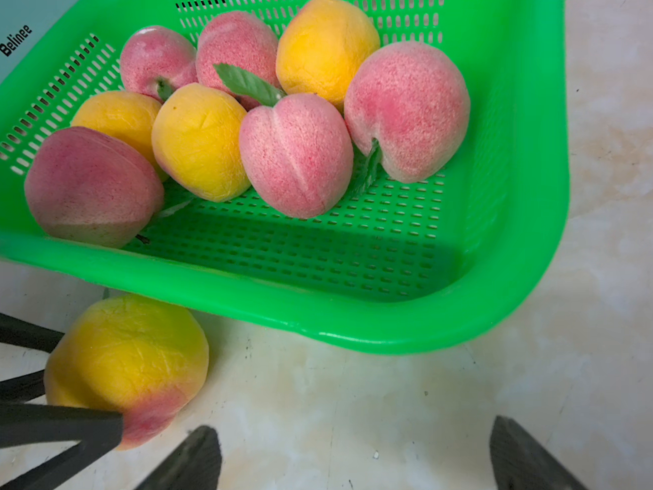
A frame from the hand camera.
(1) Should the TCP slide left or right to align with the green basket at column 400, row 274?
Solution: Right, no doubt.
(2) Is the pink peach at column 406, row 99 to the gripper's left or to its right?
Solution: From what I can see, right.
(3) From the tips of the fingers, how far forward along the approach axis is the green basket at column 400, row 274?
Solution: Approximately 12.9cm.
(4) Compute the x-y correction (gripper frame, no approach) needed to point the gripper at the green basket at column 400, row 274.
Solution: Go 2.8cm to the right and 2.3cm down.
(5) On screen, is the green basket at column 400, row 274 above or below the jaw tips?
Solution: The green basket at column 400, row 274 appears above the jaw tips in the image.
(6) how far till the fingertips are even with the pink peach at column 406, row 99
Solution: Roughly 14.8cm.
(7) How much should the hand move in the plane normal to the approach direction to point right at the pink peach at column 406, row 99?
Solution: Move the gripper 2.8cm to the right and 7.5cm up.
